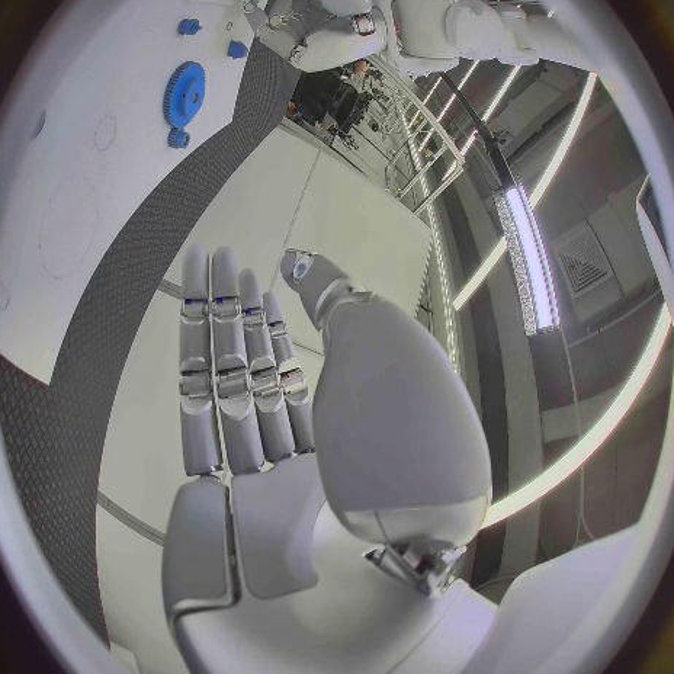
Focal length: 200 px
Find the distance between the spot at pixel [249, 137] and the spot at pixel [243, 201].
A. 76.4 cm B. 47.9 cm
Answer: A
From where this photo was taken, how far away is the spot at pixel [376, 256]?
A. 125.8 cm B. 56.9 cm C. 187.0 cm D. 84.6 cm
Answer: A
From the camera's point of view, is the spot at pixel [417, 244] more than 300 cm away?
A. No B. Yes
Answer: A
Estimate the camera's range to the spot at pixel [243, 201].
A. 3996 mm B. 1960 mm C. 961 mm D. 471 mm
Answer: C
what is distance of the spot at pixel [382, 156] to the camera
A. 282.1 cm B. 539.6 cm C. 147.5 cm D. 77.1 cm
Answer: A
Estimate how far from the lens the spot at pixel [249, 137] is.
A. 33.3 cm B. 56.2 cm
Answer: A
